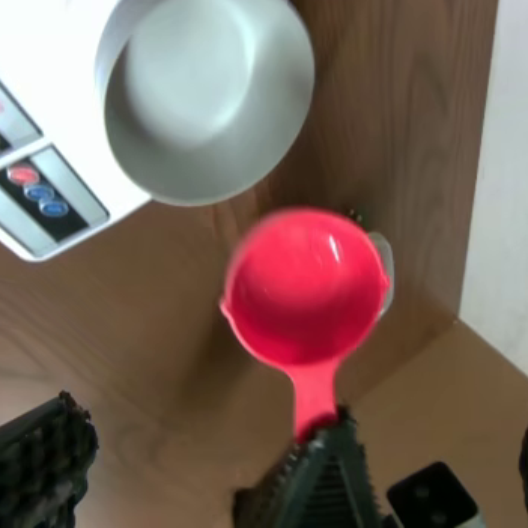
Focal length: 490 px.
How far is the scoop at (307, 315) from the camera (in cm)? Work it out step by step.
Actual span ≈ 6.4 cm
Endpoints: (249, 350), (383, 271)
Span in the image = sqrt((383 - 249)^2 + (350 - 271)^2) = 156 px
Depth = focal length * actual span / span in the image = 490 * 6.4 / 156 = 20.1 cm
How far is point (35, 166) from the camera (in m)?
0.276
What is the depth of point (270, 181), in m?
0.428
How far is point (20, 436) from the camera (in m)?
0.078
